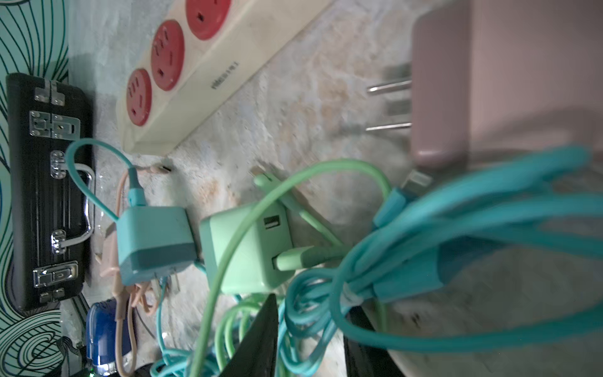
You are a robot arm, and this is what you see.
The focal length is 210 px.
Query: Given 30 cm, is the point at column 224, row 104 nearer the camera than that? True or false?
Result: True.
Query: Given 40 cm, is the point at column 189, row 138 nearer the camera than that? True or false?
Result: True.
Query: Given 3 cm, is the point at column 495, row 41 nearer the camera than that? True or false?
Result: False.
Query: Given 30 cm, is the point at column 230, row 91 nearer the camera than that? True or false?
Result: True.
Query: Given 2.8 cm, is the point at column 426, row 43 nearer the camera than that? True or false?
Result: False.
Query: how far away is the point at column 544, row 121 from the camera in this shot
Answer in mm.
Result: Roughly 55 mm.
